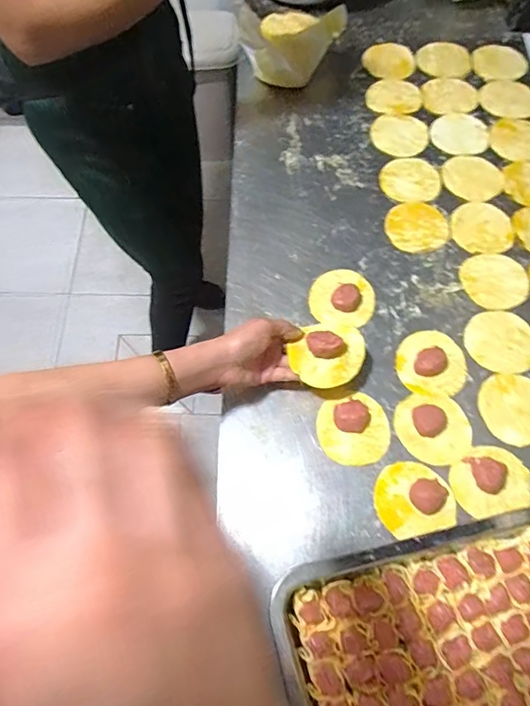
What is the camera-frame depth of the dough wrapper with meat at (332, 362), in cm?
52.5
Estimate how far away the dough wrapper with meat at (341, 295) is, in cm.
61.2
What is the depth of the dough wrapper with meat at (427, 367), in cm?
57.4
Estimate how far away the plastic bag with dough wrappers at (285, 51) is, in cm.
73.0
